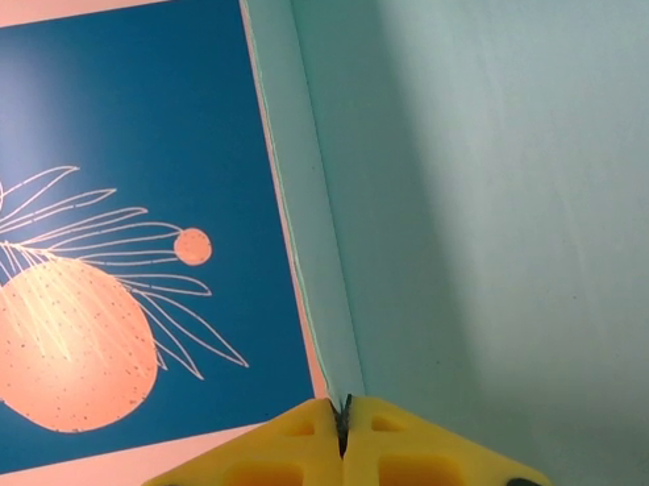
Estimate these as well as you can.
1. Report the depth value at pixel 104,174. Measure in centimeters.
49.5 centimeters
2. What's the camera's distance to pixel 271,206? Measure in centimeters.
50.5 centimeters
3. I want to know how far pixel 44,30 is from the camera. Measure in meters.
0.475 meters
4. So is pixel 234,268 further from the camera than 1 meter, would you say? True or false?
False
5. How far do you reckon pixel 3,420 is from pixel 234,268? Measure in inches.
11.0 inches
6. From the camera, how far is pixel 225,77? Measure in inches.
19.2 inches
